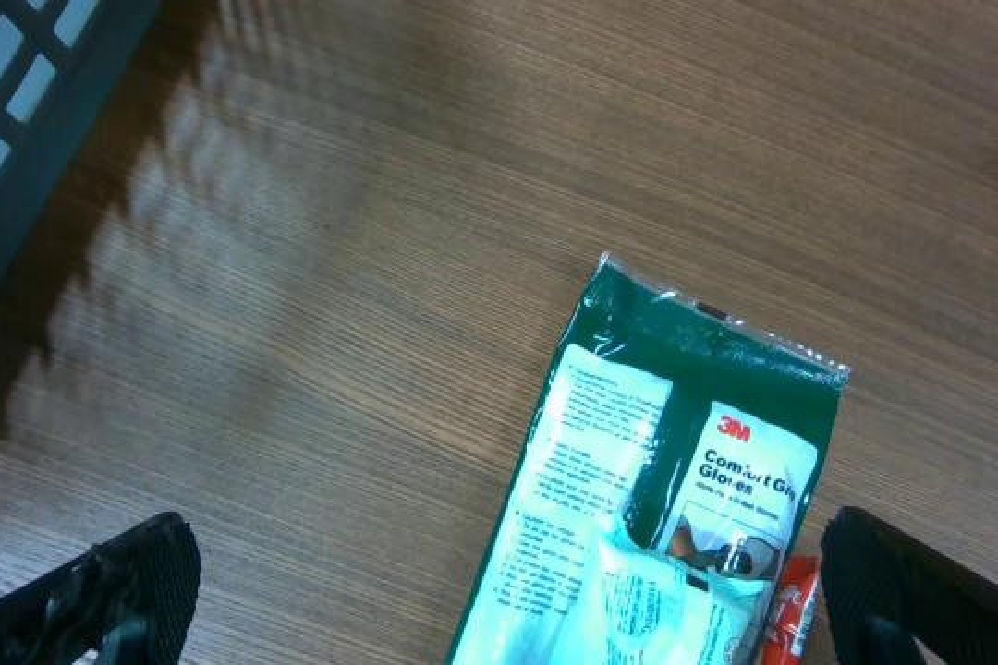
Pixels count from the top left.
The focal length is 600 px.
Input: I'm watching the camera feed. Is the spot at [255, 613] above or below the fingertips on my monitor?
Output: below
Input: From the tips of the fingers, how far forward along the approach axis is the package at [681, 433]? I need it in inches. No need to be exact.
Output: approx. 6 inches
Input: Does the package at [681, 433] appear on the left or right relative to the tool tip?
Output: right
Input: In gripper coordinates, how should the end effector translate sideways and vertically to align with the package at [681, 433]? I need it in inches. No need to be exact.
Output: right: 3 inches, down: 3 inches
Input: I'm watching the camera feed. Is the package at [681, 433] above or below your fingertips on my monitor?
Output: above
